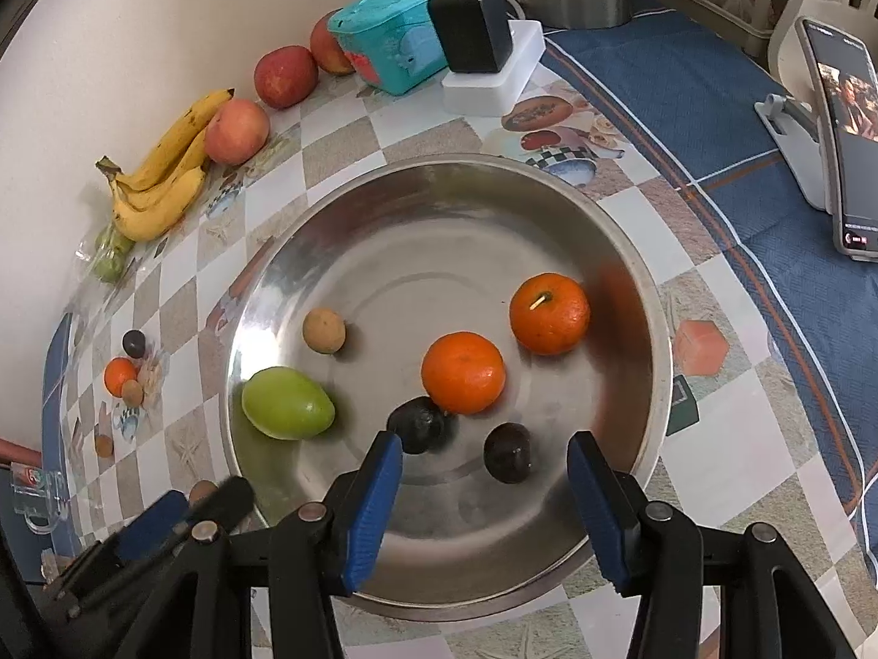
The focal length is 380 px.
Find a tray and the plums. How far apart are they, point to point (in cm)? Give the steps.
Tray: at (637, 289), depth ≈ 14.9 cm
Plums: at (508, 452), depth ≈ 15.2 cm
Offset across the image ≈ 8.8 cm
Depth offset = 15.2 − 14.9 = 0.3 cm
Distance = √(offset across the image² + depth offset²) = √(8.8² + 0.3²) = 8.8 cm
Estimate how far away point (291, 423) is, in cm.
17.3
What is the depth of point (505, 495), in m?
0.168
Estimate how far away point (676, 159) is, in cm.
19.9
